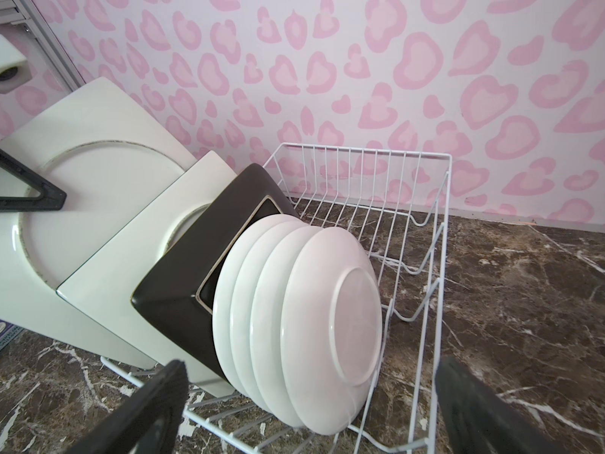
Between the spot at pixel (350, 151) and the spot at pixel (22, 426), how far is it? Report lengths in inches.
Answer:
I'd say 25.6 inches.
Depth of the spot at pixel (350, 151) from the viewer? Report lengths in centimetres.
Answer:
Depth: 51.8 centimetres.
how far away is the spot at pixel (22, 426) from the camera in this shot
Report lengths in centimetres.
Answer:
That's 35.9 centimetres.
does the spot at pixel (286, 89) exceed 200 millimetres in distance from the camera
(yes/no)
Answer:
Yes
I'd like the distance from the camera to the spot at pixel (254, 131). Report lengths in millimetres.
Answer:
575 millimetres from the camera.
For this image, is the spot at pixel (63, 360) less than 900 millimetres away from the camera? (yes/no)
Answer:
Yes
